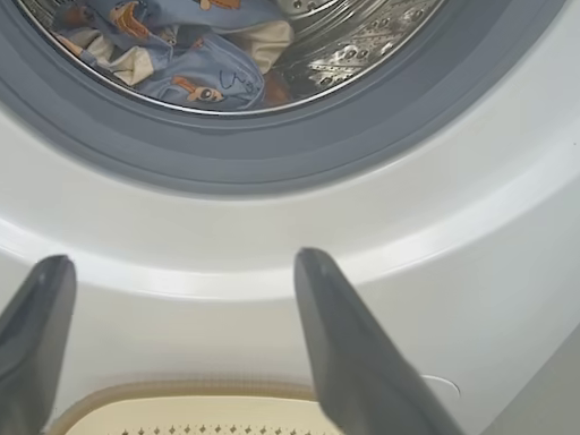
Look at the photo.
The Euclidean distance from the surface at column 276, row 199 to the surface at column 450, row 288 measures 5in.
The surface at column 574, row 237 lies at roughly 15in from the camera.
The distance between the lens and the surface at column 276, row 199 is 14in.
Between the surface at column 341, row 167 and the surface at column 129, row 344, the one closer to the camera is the surface at column 341, row 167.
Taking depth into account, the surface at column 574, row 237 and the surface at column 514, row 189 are 2in apart.
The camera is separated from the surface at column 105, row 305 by 14in.
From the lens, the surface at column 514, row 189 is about 14in away.
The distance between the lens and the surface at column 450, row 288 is 16in.
